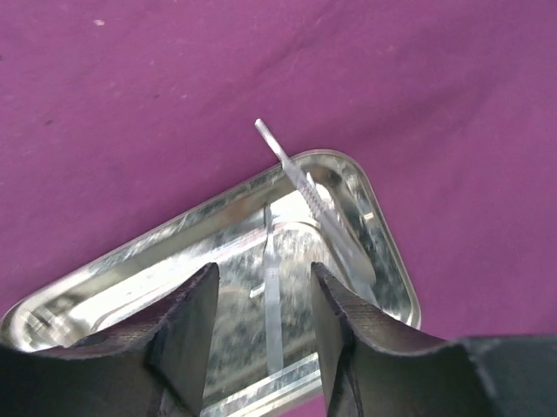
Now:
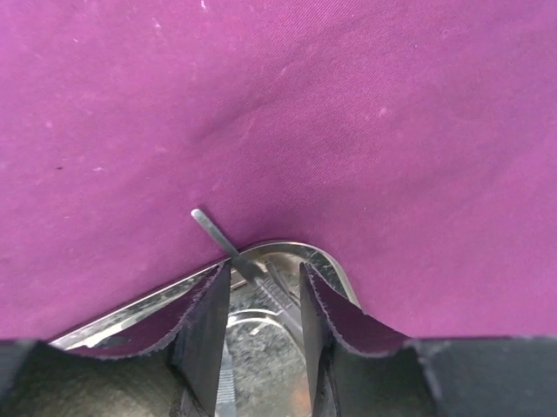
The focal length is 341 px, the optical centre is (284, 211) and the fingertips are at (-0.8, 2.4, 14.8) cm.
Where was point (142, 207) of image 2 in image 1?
[216, 124]
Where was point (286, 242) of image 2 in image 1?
[322, 153]
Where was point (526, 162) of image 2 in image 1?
[505, 91]
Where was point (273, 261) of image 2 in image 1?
[311, 172]
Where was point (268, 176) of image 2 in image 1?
[309, 99]
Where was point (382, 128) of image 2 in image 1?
[391, 60]
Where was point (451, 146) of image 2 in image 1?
[443, 75]
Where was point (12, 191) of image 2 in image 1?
[123, 114]
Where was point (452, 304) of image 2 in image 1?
[455, 217]
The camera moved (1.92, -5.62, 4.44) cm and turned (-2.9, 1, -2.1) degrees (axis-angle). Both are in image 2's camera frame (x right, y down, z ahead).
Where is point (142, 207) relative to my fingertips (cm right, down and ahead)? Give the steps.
Match in image 1: (216, 124)
Lens distortion: small
With the camera's turn undone = (216, 124) rotated by (2.9, -1, 2.1) degrees = (212, 102)
Parallax in y = 102 - 207 = -105 px
Pixels from centre = 102 - 211 = -109 px
Depth = (focal length · move down - pixels from centre · move ahead) / parallax = (341 · (-5.62) - (-109) · 4.44) / (-105) = (-1916.42 - (-483.96)) / (-105) = -1432.46 / (-105) = 13.6 cm
Right of the camera = (x - centre x) · depth / focal length = (142 - 284) · 13.6 / 341 = -5.7 cm
Down from the camera = (y - centre y) · depth / focal length = (207 - 211) · 13.6 / 341 = -0.2 cm
From the fingertips = (right, down, depth) - fingertips = (-5.7, -0.2, 13.6) - (-0.8, 2.4, 14.8) = (-4.9, -2.6, -1.2) cm
Would closing now pinch that exact spot? no
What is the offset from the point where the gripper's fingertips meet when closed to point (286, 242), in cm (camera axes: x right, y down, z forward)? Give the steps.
Match in image 1: (322, 153)
Lens distortion: small
With the camera's turn undone = (322, 153) rotated by (2.9, -1, 2.1) degrees = (319, 137)
Parallax in y = 137 - 242 = -105 px
Pixels from centre = 137 - 211 = -74 px
Depth = (focal length · move down - pixels from centre · move ahead) / parallax = (341 · (-5.62) - (-74) · 4.44) / (-105) = (-1916.42 - (-328.56)) / (-105) = -1587.86 / (-105) = 15.1 cm
Right of the camera = (x - centre x) · depth / focal length = (286 - 284) · 15.1 / 341 = 0.1 cm
Down from the camera = (y - centre y) · depth / focal length = (242 - 211) · 15.1 / 341 = 1.4 cm
From the fingertips = (right, down, depth) - fingertips = (0.1, 1.4, 15.1) - (-0.8, 2.4, 14.8) = (0.9, -1.0, 0.3) cm
Would closing now pinch that exact spot? maybe
